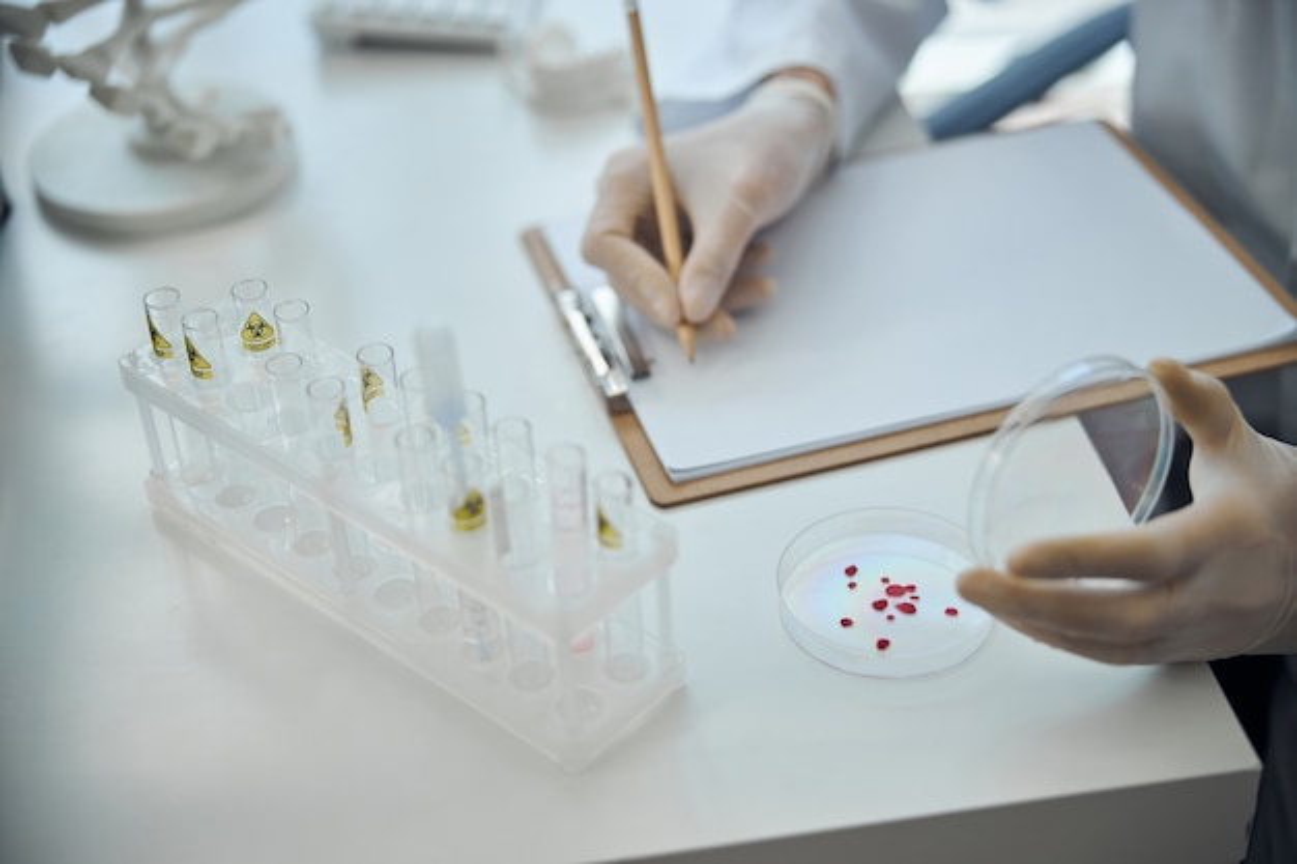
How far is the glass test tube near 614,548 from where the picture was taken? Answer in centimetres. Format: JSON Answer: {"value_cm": 97.6}
